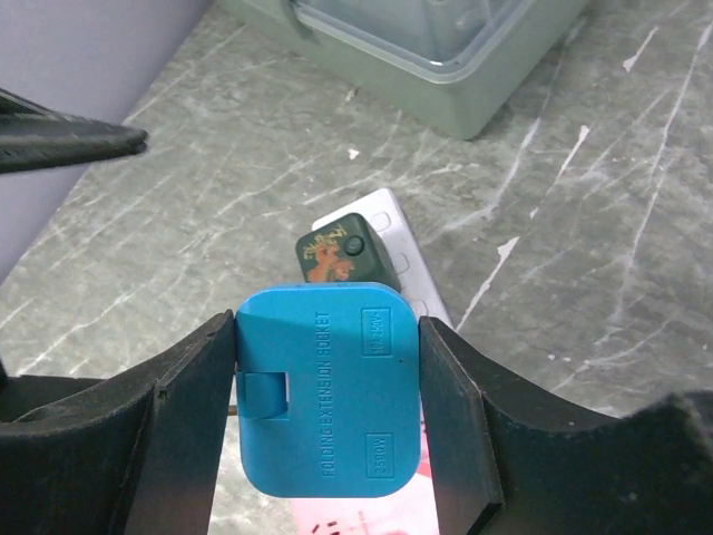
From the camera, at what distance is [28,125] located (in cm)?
12.0

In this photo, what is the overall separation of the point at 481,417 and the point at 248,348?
83 millimetres

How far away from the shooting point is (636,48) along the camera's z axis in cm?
41.4

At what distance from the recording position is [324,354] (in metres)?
0.141

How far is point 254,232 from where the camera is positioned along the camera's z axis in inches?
19.16

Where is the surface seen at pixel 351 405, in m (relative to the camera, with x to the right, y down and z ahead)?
(-0.002, 0.040, 0.141)

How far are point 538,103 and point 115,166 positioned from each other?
1.607 ft

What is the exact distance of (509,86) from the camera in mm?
413

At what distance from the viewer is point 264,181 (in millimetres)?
505

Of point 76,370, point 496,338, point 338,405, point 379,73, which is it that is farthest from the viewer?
point 76,370

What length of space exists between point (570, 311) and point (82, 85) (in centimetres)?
59.7

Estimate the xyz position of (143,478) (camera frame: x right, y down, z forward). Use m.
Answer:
(-0.034, 0.034, 0.076)

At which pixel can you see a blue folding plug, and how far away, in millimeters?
(328, 385), 141 millimeters

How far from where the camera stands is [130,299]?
0.515m

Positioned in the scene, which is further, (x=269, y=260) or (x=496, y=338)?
(x=269, y=260)

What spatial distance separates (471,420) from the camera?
80mm

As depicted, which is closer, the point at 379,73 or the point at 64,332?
the point at 379,73

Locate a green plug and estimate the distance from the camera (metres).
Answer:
(342, 254), 0.343 metres

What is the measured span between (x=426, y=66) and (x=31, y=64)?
0.462m
